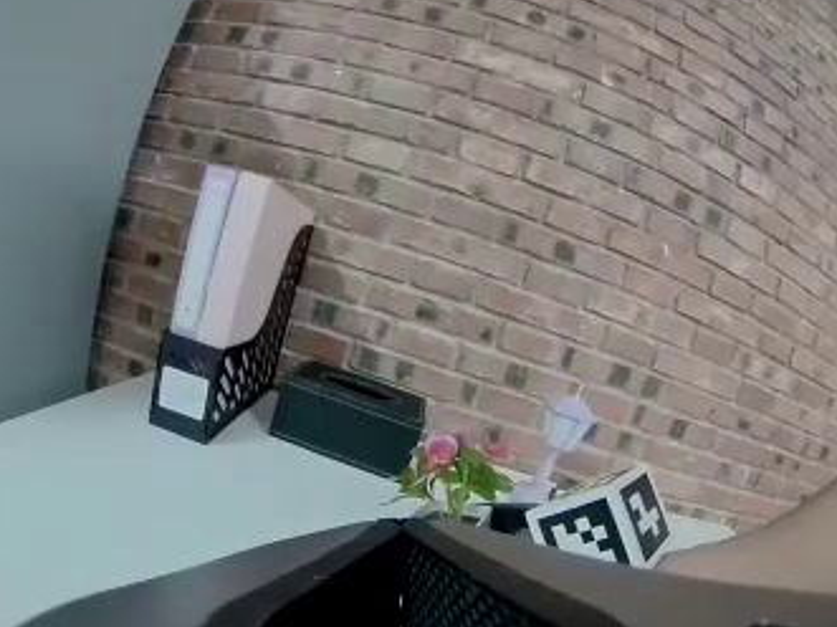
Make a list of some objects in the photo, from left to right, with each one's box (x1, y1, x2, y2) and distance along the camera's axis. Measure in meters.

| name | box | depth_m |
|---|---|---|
| black file holder | [149, 225, 314, 445] | 0.503 |
| black box | [271, 362, 425, 478] | 0.510 |
| pink flower bouquet | [400, 435, 513, 518] | 0.349 |
| white lantern | [513, 392, 597, 503] | 0.519 |

